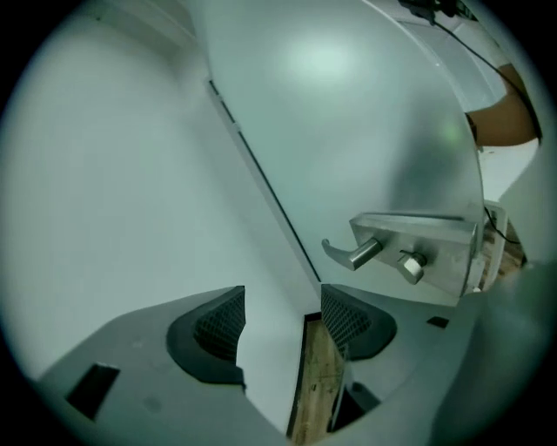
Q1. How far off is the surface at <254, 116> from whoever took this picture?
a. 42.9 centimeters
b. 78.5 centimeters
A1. b

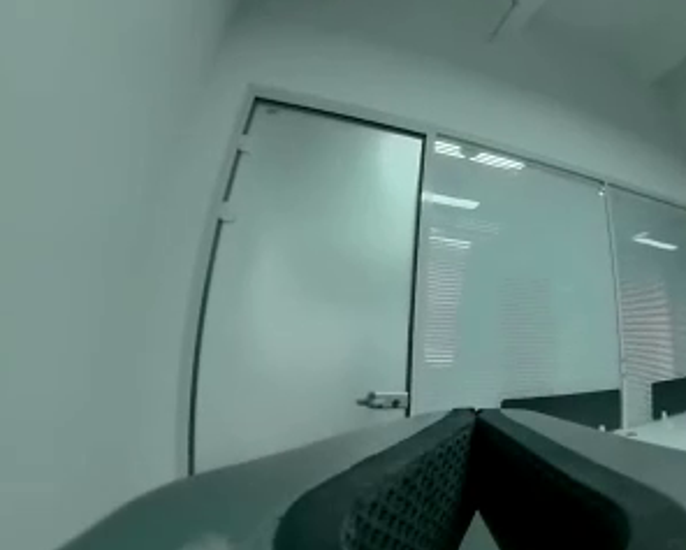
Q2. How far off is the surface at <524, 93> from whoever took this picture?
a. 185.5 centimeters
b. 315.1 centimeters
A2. a

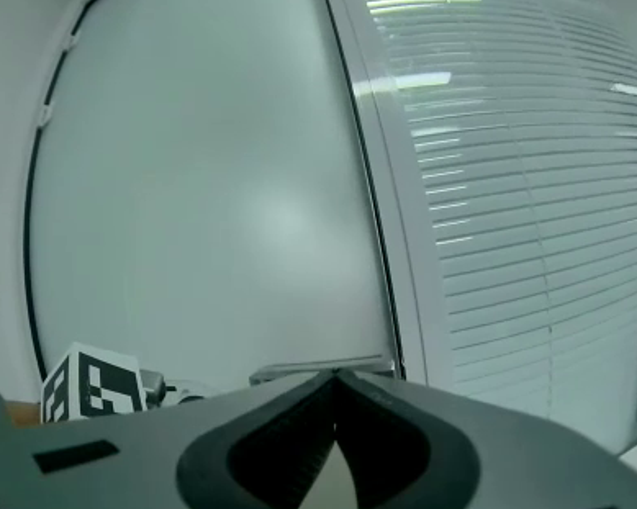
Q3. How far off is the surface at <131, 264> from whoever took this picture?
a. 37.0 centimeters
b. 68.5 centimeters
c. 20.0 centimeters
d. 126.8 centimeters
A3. a

